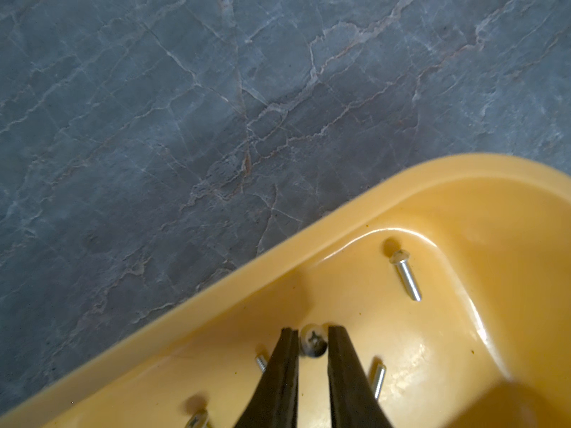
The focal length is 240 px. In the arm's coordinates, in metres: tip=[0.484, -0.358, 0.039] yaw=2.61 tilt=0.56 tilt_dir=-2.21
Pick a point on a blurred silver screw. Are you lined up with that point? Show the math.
Blurred silver screw: at (312, 341)
Where the gripper would land: (306, 326)
Error right in the picture ≈ 0.003 m
Error up in the picture ≈ -0.007 m
Picture right, in the arm's axes = (cos(yaw), sin(yaw)) = (cos(2.61), sin(2.61)) = (-0.862, 0.507)
Picture up, in the arm's axes = (-sin(yaw), cos(yaw)) = (-0.507, -0.862)
Move = error right * picture right + error up * picture up = 0.003 * (-0.862, 0.507) + (-0.007) * (-0.507, -0.862) = (0.001, 0.008) m
New position = tip + move = (0.484, -0.358) + (0.001, 0.008) = (0.485, -0.350) m
Distance to move = sqrt(0.001^2 + 0.008^2) = 0.008 m
Lined up (within 0.02 m)? 0.008 < 0.02, so yes
